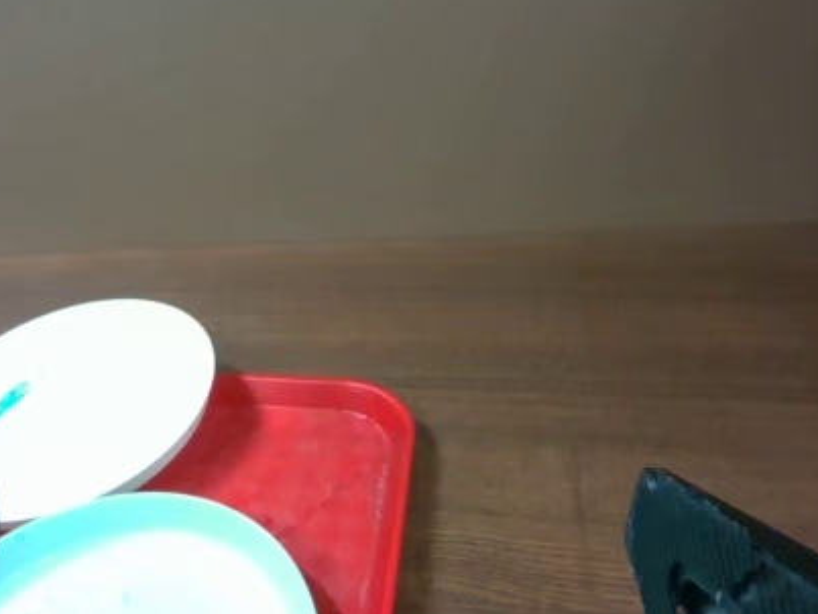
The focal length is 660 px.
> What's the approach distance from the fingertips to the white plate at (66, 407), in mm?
273 mm
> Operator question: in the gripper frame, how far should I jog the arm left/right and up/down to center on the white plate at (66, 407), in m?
0.160 m left, then 0.194 m down
